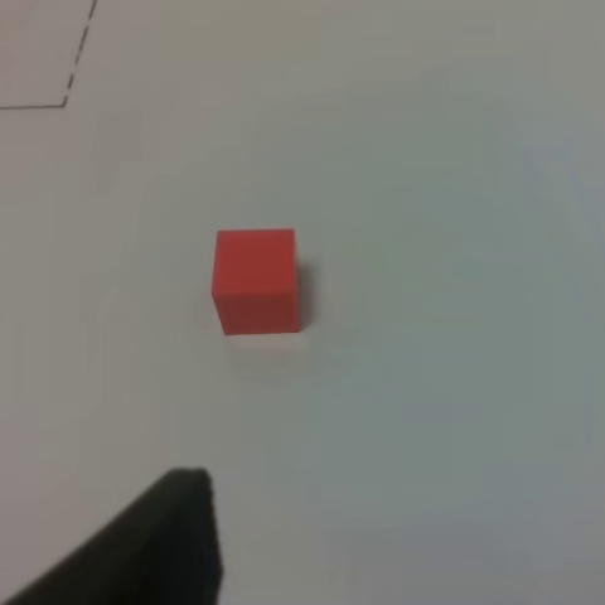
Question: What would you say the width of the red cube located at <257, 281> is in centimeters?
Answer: 4.3

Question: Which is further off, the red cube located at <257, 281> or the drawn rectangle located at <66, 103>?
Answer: drawn rectangle

